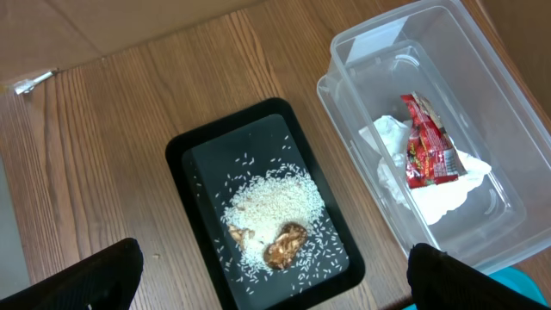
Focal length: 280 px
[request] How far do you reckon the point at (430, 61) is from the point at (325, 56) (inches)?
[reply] 6.7
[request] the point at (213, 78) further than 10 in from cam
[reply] yes
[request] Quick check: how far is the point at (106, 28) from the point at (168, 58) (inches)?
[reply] 3.6
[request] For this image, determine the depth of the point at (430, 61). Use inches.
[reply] 17.5
